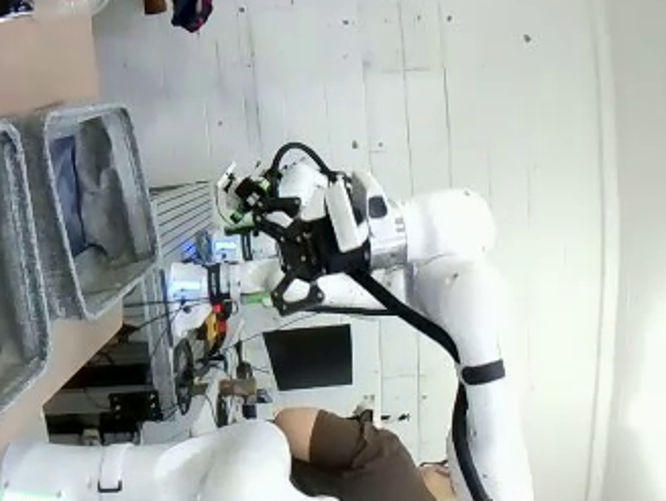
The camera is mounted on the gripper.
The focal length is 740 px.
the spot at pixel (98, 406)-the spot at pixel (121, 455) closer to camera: the spot at pixel (121, 455)
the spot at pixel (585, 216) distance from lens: 3.71 metres
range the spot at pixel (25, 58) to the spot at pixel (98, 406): 1.47 metres
